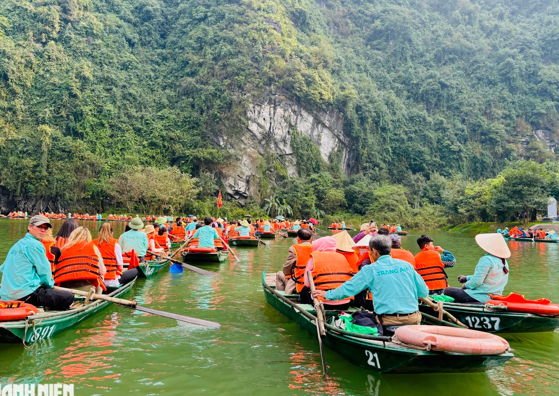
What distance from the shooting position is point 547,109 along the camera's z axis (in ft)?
186

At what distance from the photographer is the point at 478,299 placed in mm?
5733

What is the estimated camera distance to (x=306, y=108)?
47.4 meters

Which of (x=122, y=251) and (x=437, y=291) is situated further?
(x=122, y=251)

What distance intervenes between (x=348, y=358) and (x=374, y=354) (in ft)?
1.95

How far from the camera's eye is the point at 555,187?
2969 cm

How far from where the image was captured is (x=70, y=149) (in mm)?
42749

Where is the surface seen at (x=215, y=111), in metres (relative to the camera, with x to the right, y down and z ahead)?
(-7.65, -10.37, 46.00)

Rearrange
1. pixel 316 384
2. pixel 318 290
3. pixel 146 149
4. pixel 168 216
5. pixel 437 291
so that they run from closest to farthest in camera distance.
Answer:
pixel 316 384
pixel 318 290
pixel 437 291
pixel 168 216
pixel 146 149

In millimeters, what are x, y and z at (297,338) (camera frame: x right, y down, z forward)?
(253, 1955, 5406)

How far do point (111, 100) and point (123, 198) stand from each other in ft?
49.7

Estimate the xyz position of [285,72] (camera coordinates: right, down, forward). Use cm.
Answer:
(69, -1512, 4666)

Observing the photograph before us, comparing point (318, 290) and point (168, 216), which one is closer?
point (318, 290)

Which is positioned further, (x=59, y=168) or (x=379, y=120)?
(x=379, y=120)

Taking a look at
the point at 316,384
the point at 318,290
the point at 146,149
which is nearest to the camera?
the point at 316,384

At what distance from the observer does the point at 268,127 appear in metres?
45.8

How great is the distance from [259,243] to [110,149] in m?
33.2

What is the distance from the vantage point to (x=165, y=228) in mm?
13288

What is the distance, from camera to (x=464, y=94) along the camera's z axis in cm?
5934

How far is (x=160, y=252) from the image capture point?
35.7ft

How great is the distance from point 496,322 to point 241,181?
130 ft

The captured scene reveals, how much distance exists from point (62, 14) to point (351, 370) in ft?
202

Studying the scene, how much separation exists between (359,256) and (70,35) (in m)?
57.1
